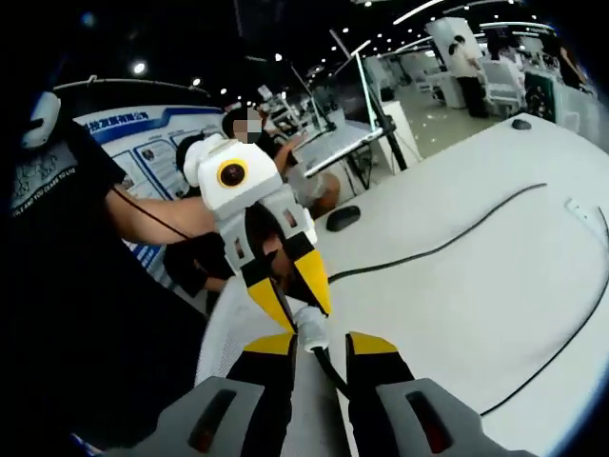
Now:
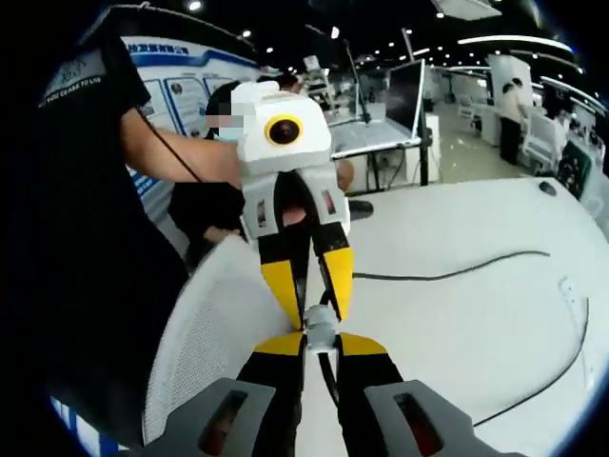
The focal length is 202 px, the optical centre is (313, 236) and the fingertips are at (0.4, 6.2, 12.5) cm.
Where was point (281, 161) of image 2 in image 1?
[241, 199]
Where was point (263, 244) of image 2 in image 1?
[245, 272]
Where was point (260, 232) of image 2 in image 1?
[241, 263]
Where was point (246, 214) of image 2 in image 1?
[228, 252]
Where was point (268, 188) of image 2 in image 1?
[240, 225]
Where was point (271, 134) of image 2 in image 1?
[223, 180]
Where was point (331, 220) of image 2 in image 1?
[295, 232]
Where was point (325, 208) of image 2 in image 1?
[288, 224]
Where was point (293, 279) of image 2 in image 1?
[275, 292]
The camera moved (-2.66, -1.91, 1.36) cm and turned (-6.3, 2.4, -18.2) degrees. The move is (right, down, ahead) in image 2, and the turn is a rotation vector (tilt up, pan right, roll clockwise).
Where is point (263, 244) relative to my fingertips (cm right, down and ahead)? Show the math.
Match in image 1: (245, 272)
Lens distortion: too large to triangulate
Estimated depth ~ 14.2 cm
Right of the camera = (x - centre x) * depth / focal length = (263 - 313) * 14.2 / 202 = -3.5 cm
Down from the camera = (y - centre y) * depth / focal length = (244 - 236) * 14.2 / 202 = 0.6 cm
From the fingertips = (right, down, depth) - fingertips = (-3.5, 0.6, 14.2) - (0.4, 6.2, 12.5) = (-3.9, -5.6, 1.7) cm
Between the fingers? no
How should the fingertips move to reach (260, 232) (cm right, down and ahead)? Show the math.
Match in image 1: (241, 263)
Lens distortion: too large to triangulate
Estimated depth ~ 14.6 cm
Right of the camera ~ -4.0 cm
Down from the camera ~ -0.3 cm
From the fingertips = (right, down, depth) - fingertips = (-4.0, -0.3, 14.6) - (0.4, 6.2, 12.5) = (-4.4, -6.5, 2.1) cm
Between the fingers? no
